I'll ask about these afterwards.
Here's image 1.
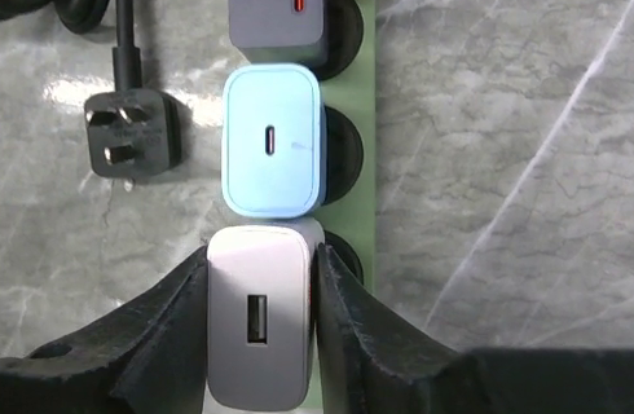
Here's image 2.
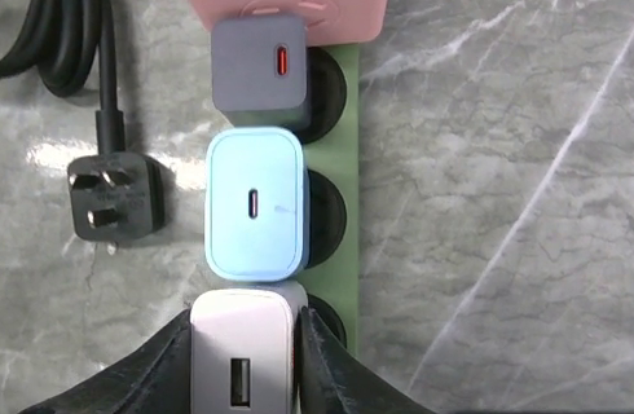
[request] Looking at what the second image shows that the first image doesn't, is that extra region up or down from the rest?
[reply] Up.
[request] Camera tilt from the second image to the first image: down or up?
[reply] Down.
